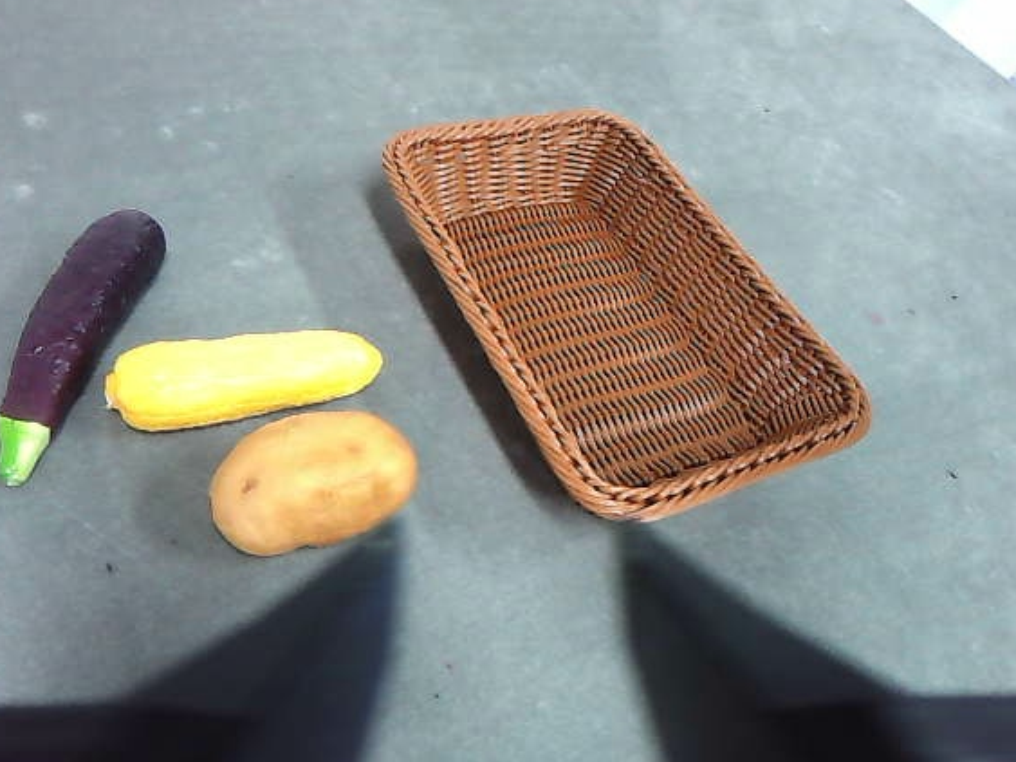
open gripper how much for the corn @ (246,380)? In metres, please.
0.042 metres
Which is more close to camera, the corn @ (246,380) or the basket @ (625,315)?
the corn
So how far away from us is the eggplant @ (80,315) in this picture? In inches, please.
16.0 inches
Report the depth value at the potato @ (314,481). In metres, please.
0.356 metres
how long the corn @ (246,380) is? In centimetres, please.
13.4 centimetres
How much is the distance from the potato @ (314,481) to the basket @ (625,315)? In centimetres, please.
25.0 centimetres
